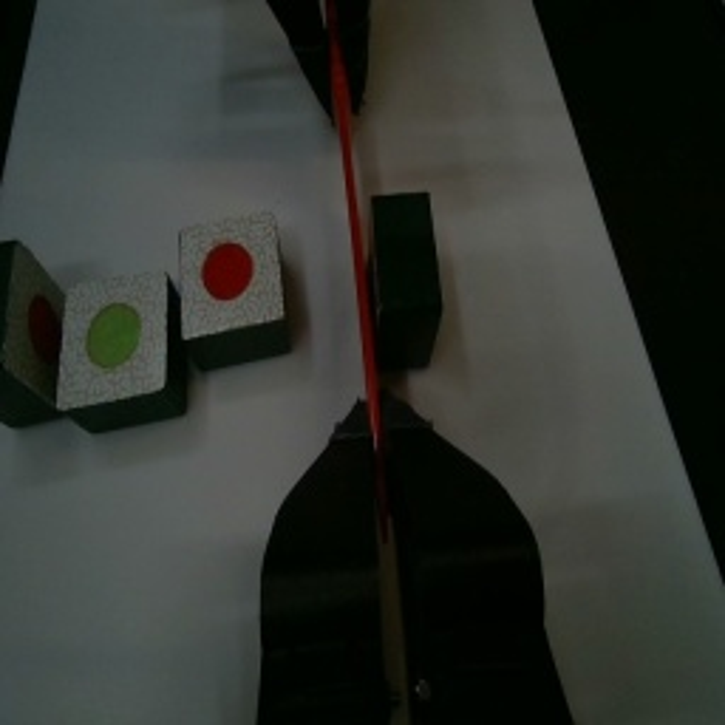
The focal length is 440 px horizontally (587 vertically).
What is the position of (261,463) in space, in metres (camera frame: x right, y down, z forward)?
(-0.032, 0.024, 0.138)

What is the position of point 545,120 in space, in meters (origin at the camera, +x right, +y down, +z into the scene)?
(0.074, -0.074, 0.176)

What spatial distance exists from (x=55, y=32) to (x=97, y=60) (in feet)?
0.09

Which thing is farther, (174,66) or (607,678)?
(174,66)

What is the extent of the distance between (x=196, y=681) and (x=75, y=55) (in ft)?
0.67

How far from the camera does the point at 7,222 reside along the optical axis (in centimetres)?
16.9

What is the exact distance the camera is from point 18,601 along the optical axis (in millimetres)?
128

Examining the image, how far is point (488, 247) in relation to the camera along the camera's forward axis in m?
0.16

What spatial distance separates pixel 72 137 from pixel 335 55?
0.12m

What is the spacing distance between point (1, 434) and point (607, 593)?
0.20 metres

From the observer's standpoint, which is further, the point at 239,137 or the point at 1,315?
the point at 239,137

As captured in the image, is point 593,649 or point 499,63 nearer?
point 593,649

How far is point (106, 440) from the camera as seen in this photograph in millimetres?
142

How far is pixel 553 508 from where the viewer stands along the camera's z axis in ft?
0.43

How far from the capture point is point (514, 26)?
192 millimetres

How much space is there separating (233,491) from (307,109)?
0.395 ft

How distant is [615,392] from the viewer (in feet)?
0.47

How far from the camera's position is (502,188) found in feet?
0.55

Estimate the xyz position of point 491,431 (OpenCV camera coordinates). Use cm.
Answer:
(4.1, 1.6, 14.0)

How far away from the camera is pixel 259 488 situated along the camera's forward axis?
0.446ft

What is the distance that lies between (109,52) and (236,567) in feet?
0.60
